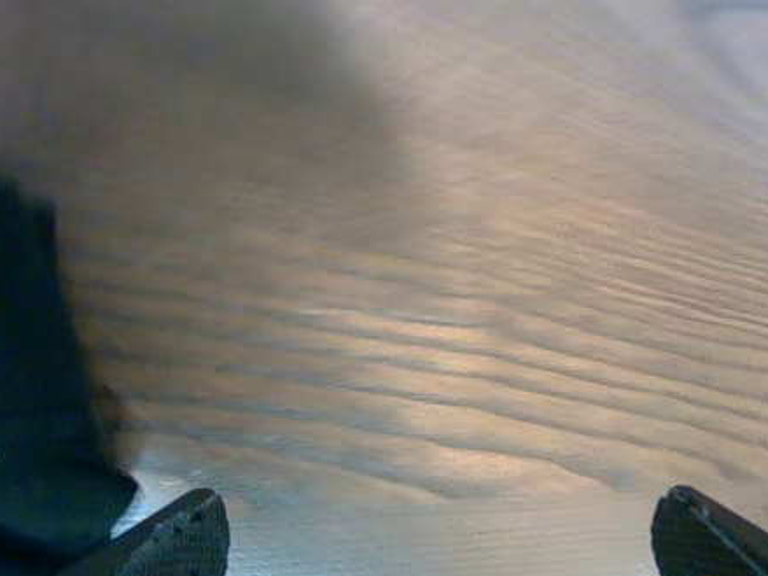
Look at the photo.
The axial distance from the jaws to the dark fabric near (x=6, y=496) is 3 cm.
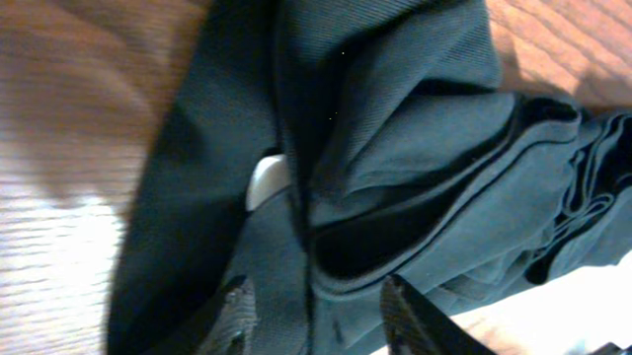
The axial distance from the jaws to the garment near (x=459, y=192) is 6 cm.
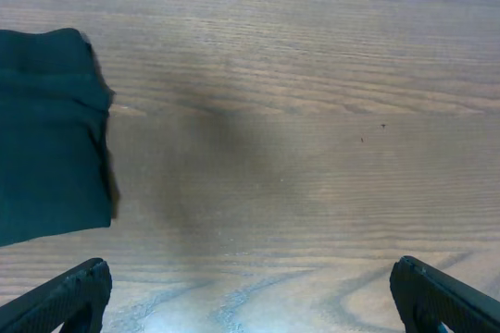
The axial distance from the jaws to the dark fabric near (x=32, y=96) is 21 cm.
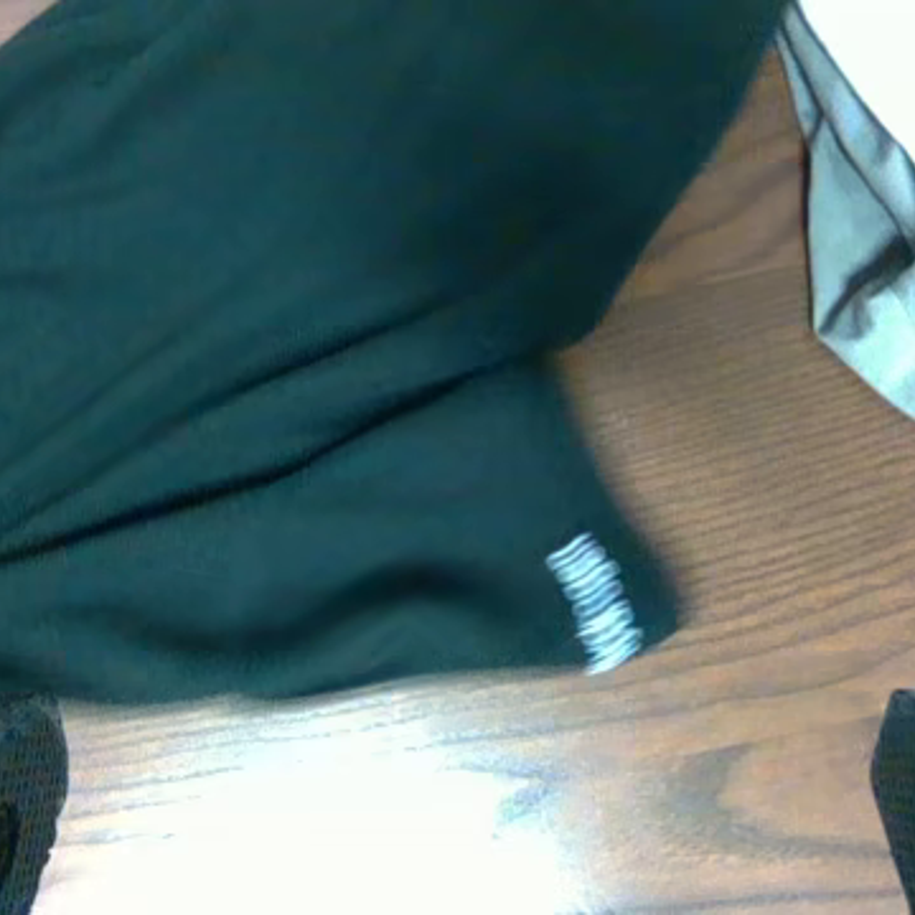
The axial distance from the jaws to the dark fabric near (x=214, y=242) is 28 cm.
